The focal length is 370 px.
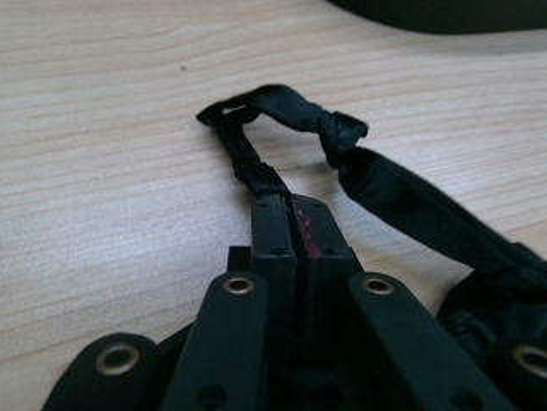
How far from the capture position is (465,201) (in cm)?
13.5

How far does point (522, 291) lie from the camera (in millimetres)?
92

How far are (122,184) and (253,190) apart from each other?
48mm

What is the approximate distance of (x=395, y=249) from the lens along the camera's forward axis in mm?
115

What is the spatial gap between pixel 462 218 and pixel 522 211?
0.059 metres

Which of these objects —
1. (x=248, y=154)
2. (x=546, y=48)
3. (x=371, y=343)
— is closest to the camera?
(x=371, y=343)

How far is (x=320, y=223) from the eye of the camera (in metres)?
0.089

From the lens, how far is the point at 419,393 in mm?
49

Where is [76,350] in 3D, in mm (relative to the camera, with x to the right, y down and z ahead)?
(-53, 39, 96)

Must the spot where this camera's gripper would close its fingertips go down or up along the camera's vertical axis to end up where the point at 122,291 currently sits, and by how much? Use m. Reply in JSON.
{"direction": "down", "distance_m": 0.017}

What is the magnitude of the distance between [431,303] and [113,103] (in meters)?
0.125

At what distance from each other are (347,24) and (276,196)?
116 millimetres

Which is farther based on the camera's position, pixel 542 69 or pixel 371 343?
pixel 542 69

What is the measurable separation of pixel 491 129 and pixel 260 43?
0.333ft

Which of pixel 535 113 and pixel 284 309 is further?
pixel 535 113

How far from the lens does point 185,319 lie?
104 millimetres

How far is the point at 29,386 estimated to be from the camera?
0.091 m

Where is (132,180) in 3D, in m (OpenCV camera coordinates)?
(-0.048, -0.008, 0.122)

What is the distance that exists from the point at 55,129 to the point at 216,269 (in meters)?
0.078

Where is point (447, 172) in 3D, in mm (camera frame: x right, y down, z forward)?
(64, -12, 141)

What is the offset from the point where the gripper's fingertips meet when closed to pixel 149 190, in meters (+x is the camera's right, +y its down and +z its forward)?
(-0.044, -0.012, 0.007)

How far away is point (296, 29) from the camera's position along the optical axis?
0.169 m

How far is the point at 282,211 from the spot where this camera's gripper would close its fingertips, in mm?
21

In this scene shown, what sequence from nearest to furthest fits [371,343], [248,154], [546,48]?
[371,343], [248,154], [546,48]

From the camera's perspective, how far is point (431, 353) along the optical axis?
0.056 m

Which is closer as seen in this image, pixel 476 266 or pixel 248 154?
pixel 476 266

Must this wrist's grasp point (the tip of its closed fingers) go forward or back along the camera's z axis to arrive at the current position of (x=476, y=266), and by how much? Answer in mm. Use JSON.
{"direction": "back", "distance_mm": 20}
